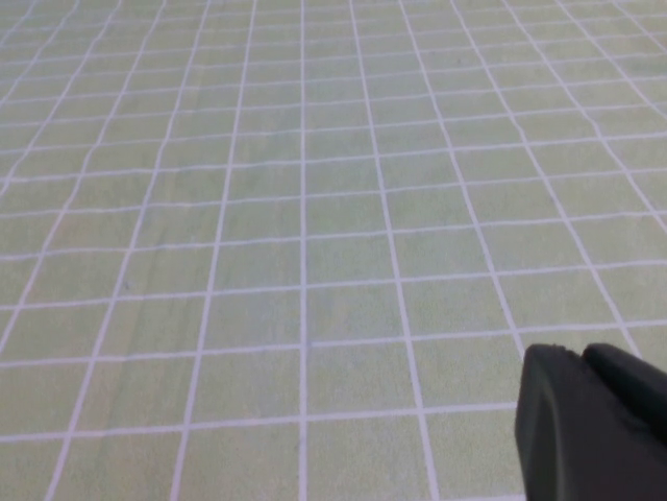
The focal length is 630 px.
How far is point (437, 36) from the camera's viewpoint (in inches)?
22.73

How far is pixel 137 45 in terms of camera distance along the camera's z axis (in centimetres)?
60.9

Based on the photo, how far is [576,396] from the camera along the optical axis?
0.098 meters

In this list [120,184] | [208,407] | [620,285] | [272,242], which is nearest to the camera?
[208,407]

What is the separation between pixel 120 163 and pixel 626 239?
32.7 cm

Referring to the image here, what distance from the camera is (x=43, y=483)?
25.3 cm

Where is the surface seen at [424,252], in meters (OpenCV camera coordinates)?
(0.053, -0.004, 0.347)

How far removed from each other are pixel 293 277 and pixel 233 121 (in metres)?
0.189

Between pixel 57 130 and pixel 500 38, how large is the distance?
380mm

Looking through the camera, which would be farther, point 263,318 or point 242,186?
point 242,186

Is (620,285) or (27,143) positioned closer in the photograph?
(620,285)

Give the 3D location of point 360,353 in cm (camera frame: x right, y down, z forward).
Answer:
(1.4, 4.4, 29.4)

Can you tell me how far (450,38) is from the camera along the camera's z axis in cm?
57.1

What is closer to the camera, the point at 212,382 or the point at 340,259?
the point at 212,382

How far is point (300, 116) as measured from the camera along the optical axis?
480mm

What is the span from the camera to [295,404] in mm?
274

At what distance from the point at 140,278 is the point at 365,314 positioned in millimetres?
127

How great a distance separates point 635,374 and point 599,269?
0.789 feet

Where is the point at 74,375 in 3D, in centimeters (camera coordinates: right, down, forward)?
(-11.9, 5.5, 29.6)

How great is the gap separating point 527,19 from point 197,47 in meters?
0.309

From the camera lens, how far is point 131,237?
37.6 cm

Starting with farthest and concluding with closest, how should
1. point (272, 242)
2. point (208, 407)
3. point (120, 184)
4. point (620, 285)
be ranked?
point (120, 184) > point (272, 242) > point (620, 285) > point (208, 407)

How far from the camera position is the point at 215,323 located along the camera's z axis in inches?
12.46
